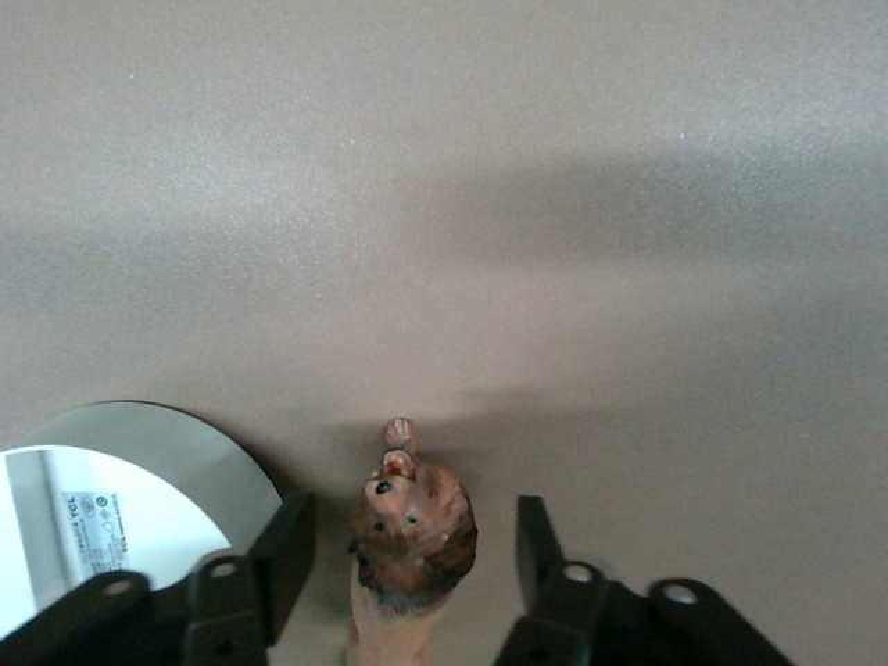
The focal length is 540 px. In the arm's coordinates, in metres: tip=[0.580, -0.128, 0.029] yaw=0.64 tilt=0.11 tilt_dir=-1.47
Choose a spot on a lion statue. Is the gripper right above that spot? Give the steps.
Lion statue: at (412, 536)
Going straight down, the gripper lands at: (414, 542)
Gap right in the picture ≈ 0.005 m
Gap up in the picture ≈ 0.026 m
Picture right, in the arm's axes = (cos(yaw), sin(yaw)) = (cos(0.64), sin(0.64)) = (0.802, 0.597)
Picture up, in the arm's axes = (-sin(yaw), cos(yaw)) = (-0.597, 0.802)
Move = gap right * picture right + gap up * picture up = 0.005 * (0.802, 0.597) + 0.026 * (-0.597, 0.802) = (-0.012, 0.024) m
Goal = tip + move = (0.580, -0.128) + (-0.012, 0.024) = (0.568, -0.104) m
Distance to move = sqrt((-0.012)^2 + 0.024^2) = 0.027 m
Lined up (within 0.02 m)? 0.027 >= 0.02, so no
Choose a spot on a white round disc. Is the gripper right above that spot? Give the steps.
White round disc: at (125, 486)
Going straight down, the gripper lands at: (414, 542)
Gap right in the picture ≈ -0.086 m
Gap up in the picture ≈ 0.019 m
Picture right, in the arm's axes = (cos(yaw), sin(yaw)) = (cos(0.64), sin(0.64)) = (0.802, 0.597)
Picture up, in the arm's axes = (-sin(yaw), cos(yaw)) = (-0.597, 0.802)
Move = gap right * picture right + gap up * picture up = -0.086 * (0.802, 0.597) + 0.019 * (-0.597, 0.802) = (-0.080, -0.036) m
Goal = tip + move = (0.580, -0.128) + (-0.080, -0.036) = (0.500, -0.164) m
Distance to move = sqrt((-0.080)^2 + (-0.036)^2) = 0.088 m
Lined up (within 0.02 m)? 0.088 >= 0.02, so no
